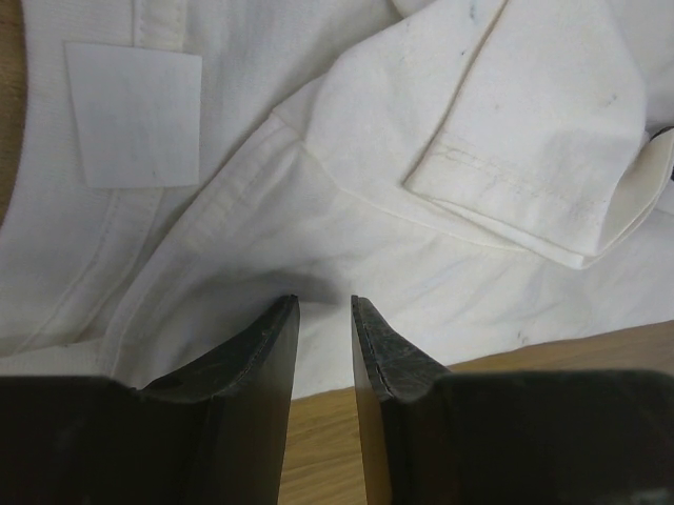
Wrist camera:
do i go right to grab the small square label? Yes or no? no
Along the line the hand is pointing, how far ahead of the fingertips does the small square label lie (mm)? 6
